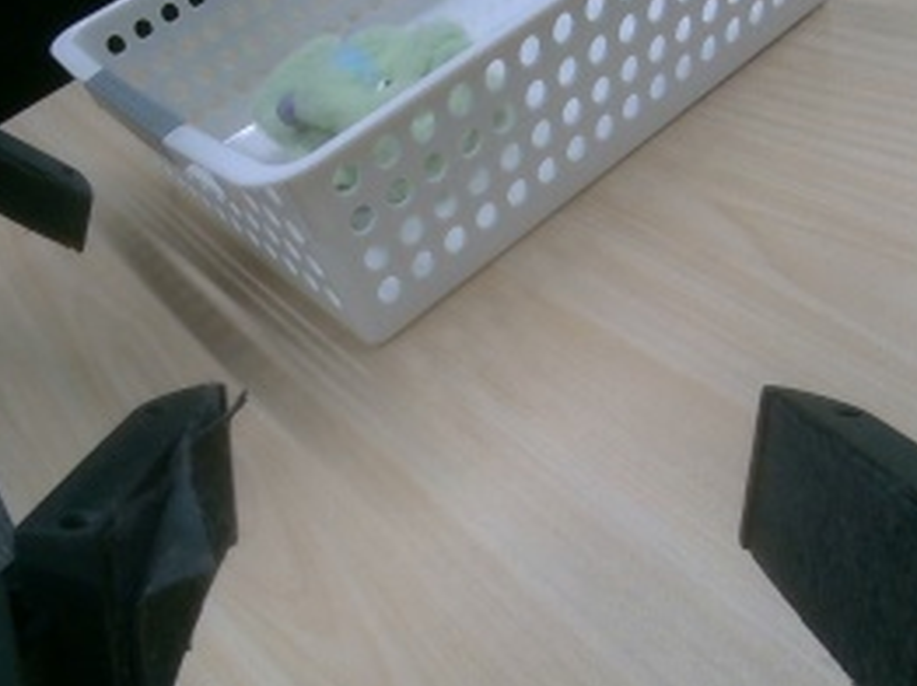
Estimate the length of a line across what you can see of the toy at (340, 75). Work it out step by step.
Real size ~ 8.1 cm
Endpoints: (261, 128), (412, 28)
Size in pixels = sqrt((412 - 261)**2 + (128 - 28)**2) = 181 px
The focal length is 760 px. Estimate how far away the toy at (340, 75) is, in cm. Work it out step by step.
Distance = focal length * real size / size in pixels = 760 * 8.1 / 181 = 34.0 cm
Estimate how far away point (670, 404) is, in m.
0.22
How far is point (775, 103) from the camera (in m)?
0.30
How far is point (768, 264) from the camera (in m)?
0.25
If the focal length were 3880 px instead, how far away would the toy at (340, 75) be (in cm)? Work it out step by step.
Distance = focal length * real size / size in pixels = 3880 * 8.1 / 181 = 173.6 cm
